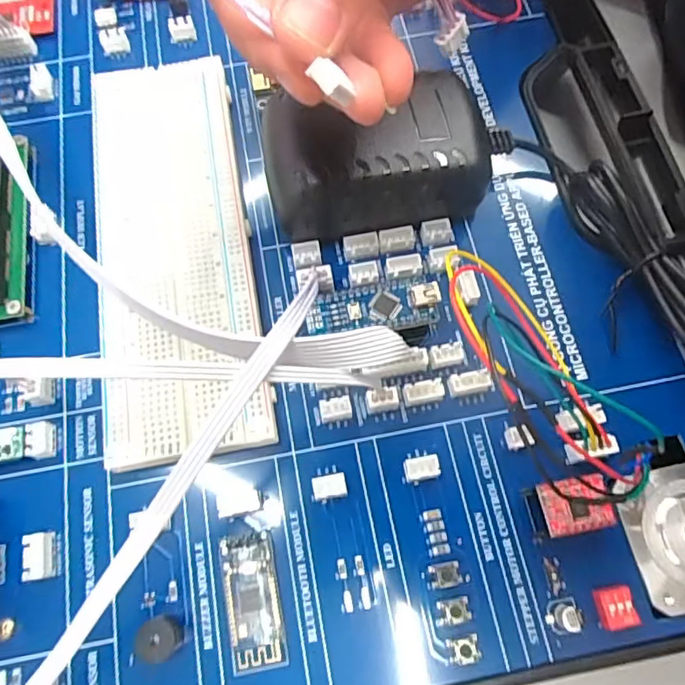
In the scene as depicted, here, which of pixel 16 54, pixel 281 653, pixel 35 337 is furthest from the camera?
pixel 16 54

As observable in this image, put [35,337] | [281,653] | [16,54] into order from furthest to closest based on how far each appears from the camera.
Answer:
[16,54]
[35,337]
[281,653]

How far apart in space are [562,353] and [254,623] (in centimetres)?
13.5

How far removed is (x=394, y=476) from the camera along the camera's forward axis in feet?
0.59

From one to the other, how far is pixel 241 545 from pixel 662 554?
0.429 feet

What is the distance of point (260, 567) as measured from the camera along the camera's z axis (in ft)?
0.54

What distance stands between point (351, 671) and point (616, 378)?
5.12 inches

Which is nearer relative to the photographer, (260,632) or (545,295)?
(260,632)

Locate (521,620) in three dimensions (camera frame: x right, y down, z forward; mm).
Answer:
(54, 84, 165)

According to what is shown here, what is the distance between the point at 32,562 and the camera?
0.16 meters

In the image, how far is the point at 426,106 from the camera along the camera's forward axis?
18.8cm

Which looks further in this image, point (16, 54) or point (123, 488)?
point (16, 54)

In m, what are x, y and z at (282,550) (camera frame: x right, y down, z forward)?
(-0.019, 0.065, 0.170)

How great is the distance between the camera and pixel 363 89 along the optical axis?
135 mm

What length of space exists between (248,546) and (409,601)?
52mm

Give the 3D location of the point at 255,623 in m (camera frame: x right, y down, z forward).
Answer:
(-0.026, 0.083, 0.160)

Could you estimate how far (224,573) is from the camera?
165mm

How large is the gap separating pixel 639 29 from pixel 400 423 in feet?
0.85

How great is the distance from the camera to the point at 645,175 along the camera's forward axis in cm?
22.7

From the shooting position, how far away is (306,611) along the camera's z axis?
0.541 feet

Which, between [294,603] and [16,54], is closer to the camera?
[294,603]

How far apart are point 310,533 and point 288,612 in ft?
0.08

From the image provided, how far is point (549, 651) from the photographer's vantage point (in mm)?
161
